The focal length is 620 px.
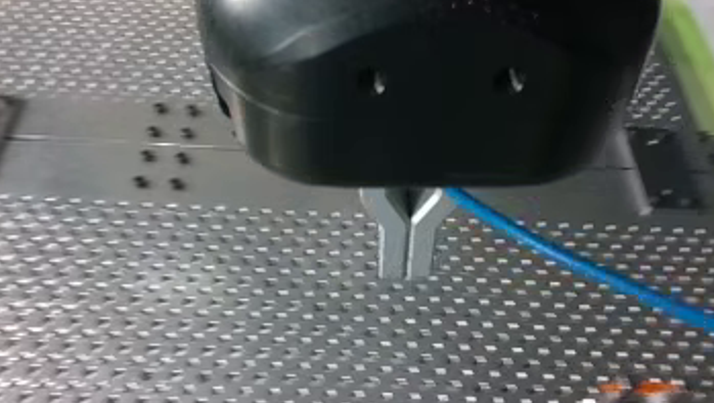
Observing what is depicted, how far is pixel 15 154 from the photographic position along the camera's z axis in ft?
1.827

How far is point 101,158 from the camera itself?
559 mm

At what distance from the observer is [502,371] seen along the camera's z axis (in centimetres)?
45.5

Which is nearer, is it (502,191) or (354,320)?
(354,320)

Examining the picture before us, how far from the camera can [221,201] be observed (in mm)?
538

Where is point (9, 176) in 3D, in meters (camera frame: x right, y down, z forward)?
(-0.300, -0.021, 0.542)

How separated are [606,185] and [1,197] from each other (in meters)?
0.531

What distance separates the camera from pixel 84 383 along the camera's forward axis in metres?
0.434

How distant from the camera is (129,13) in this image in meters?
0.684

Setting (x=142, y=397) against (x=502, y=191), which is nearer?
(x=142, y=397)

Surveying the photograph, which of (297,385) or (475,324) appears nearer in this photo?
(297,385)

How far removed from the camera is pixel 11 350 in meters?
0.446

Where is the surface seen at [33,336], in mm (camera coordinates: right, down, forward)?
(-237, 99, 454)

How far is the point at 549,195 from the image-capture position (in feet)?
1.846

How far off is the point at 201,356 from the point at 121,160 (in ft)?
0.685

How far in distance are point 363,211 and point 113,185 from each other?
21.7 centimetres

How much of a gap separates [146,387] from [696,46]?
668mm
